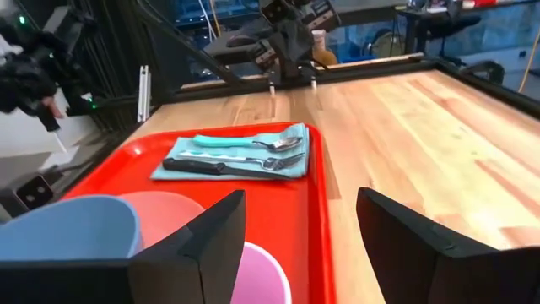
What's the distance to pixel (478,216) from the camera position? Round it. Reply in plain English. The range from the camera to pixel (478,216) is 11 in.
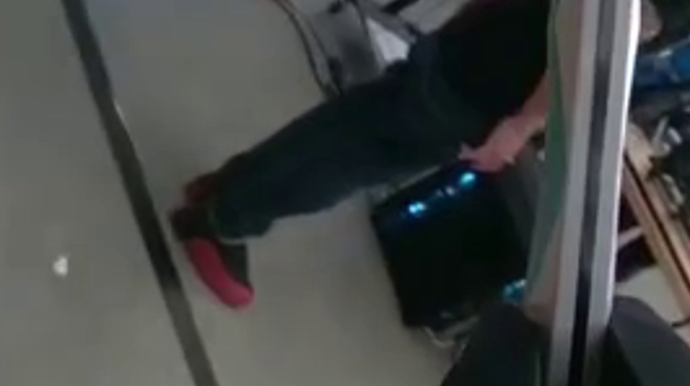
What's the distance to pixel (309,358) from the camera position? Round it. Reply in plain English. The range from the camera to pixel (309,358) is 91 in.
